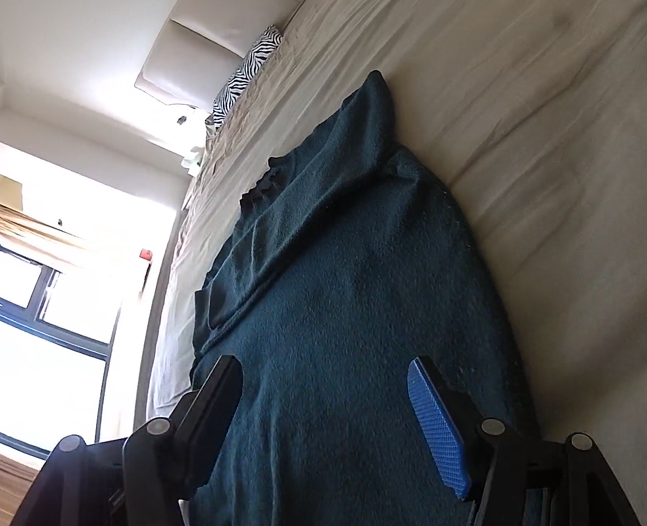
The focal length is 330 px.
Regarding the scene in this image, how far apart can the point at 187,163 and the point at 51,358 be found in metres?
2.029

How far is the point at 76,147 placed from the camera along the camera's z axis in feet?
6.512

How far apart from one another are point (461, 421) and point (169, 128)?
102.35 inches

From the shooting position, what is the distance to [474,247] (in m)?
0.185

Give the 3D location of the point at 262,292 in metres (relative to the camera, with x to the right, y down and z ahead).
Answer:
(-0.076, 0.036, 0.406)

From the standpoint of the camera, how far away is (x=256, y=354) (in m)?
0.374

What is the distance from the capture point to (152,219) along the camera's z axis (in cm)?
242.1

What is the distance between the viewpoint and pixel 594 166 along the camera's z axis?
0.442 ft

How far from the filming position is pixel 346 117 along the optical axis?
0.375 m

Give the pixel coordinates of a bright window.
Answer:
(20, 350)

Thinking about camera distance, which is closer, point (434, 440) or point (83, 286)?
point (434, 440)

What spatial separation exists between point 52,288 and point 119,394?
1.193 m

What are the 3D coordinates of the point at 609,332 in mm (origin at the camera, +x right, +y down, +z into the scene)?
(132, 29, 107)

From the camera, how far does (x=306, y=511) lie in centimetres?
21.2

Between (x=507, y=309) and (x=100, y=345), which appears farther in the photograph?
(x=100, y=345)

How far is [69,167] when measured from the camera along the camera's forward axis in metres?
1.898

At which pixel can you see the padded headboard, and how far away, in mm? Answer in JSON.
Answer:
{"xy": [206, 43], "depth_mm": 1567}

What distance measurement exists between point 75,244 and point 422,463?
10.663 feet

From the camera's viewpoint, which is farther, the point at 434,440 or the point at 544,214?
the point at 544,214
